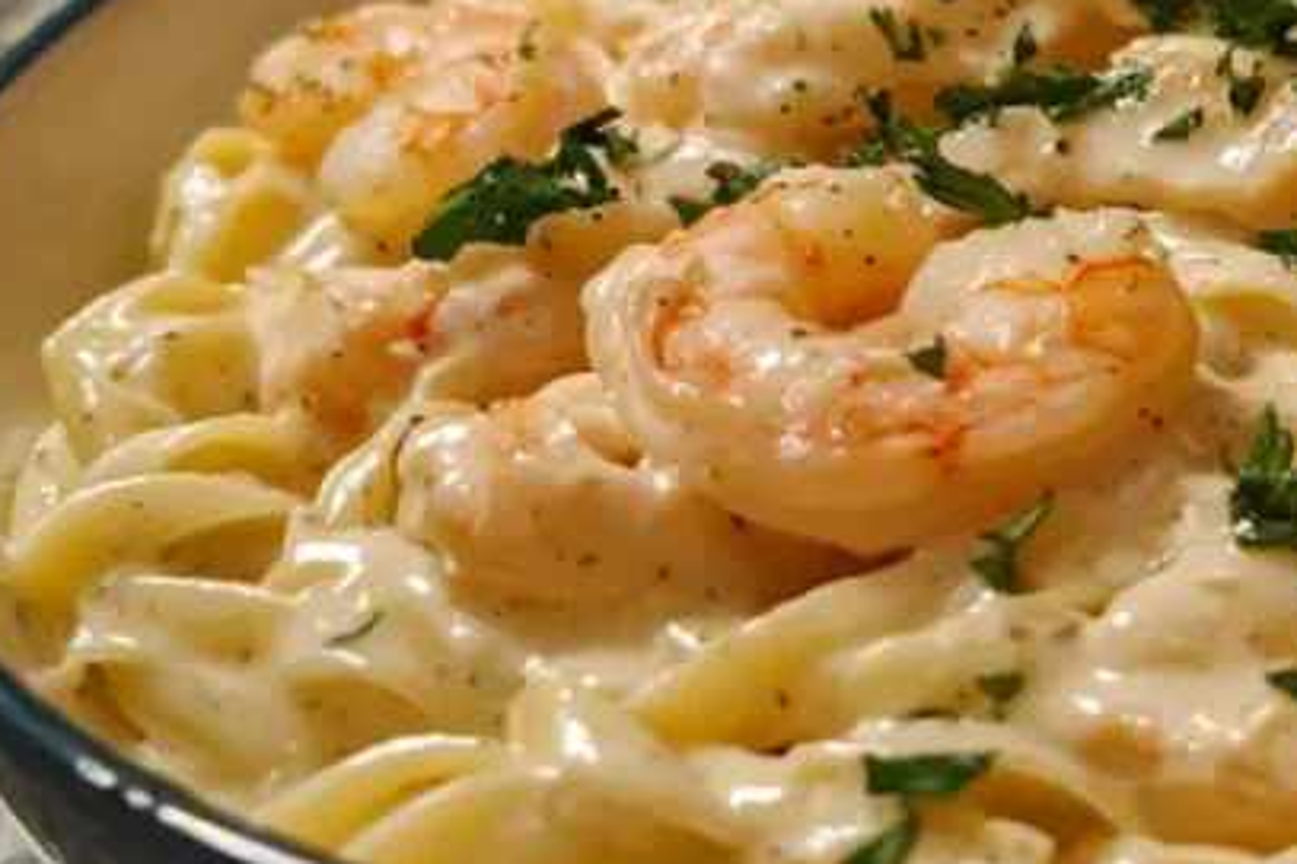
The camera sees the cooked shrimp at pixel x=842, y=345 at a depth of 0.312 m.
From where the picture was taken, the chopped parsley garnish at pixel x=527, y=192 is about 0.349 m away.
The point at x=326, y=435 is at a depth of 0.349 m.
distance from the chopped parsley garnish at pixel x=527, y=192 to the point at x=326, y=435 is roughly 0.030 m
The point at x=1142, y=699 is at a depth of 0.302 m.
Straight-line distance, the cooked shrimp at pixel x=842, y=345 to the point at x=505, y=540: 0.033 m.
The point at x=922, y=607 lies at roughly 0.313 m from the camera.
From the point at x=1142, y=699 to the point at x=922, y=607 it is 0.022 m.
